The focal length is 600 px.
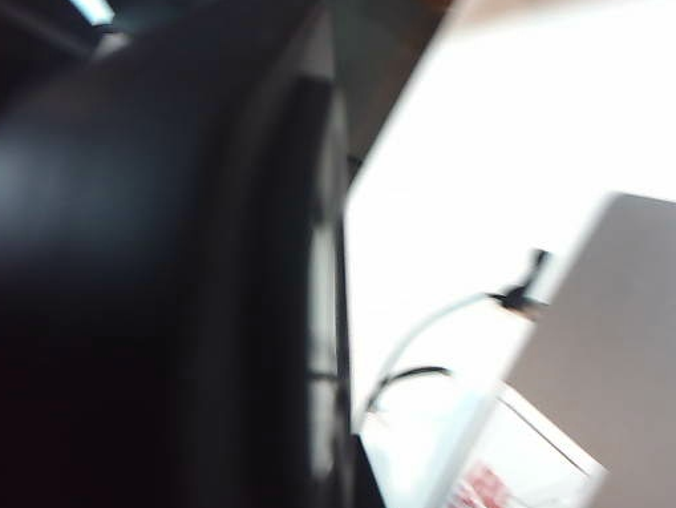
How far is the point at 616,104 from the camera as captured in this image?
0.42m

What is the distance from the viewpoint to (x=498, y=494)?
1.076ft

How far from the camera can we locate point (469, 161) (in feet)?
1.95

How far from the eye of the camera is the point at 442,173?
640 mm

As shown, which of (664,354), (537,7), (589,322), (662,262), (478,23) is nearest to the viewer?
(664,354)

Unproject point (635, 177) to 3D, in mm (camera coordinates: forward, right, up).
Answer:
(370, 187, 48)

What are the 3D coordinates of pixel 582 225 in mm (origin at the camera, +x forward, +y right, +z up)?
(394, 163, 19)

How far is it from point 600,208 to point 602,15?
0.24m

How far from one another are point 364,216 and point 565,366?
0.50m

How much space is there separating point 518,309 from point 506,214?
10.3 centimetres

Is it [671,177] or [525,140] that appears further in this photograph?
[525,140]

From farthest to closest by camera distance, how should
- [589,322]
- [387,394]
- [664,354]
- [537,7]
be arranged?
[537,7]
[387,394]
[589,322]
[664,354]

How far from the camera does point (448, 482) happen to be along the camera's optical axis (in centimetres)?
36.9

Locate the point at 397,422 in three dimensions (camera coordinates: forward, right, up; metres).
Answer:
(0.492, 0.048, -0.135)

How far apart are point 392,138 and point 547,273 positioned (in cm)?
48.4

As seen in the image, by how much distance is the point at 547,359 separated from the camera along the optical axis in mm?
338

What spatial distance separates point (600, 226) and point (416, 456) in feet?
0.71

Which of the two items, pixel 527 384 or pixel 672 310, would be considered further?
pixel 527 384

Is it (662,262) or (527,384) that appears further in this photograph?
(527,384)

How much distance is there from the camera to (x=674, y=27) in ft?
1.33

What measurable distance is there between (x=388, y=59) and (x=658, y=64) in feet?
9.88

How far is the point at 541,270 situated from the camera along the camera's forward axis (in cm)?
40.9

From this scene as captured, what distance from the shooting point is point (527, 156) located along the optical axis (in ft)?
1.64
